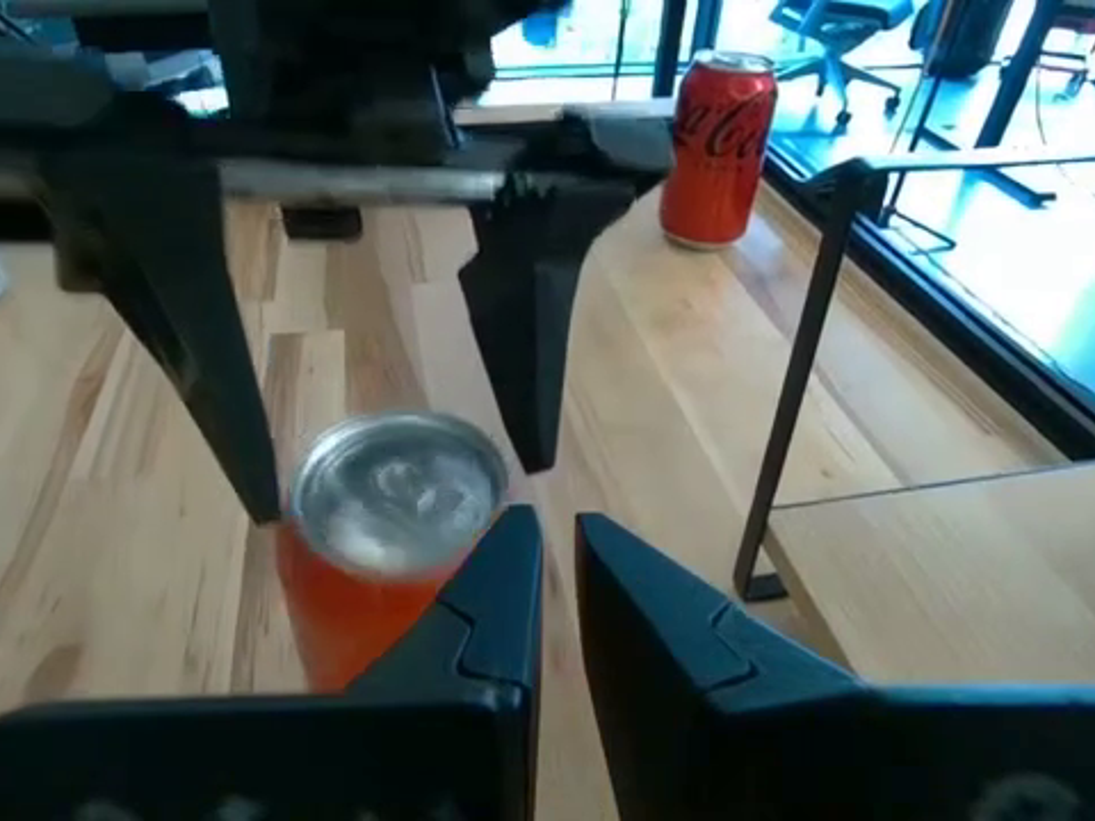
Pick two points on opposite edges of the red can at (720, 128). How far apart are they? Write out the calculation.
Actual size ≈ 12.9 cm
Edge pixels: (697, 248), (736, 53)
Size in the image = sqrt((736 - 697)^2 + (248 - 53)^2) = 199 px
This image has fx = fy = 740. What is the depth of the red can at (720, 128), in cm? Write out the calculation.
Distance from the camera = focal length * actual size / size in the image = 740 * 12.9 / 199 = 48.0 cm
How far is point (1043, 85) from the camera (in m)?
3.298
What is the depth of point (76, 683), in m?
0.272
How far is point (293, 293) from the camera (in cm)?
48.5
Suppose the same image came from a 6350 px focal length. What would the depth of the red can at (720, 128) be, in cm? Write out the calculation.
Distance from the camera = focal length * actual size / size in the image = 6350 * 12.9 / 199 = 411.6 cm
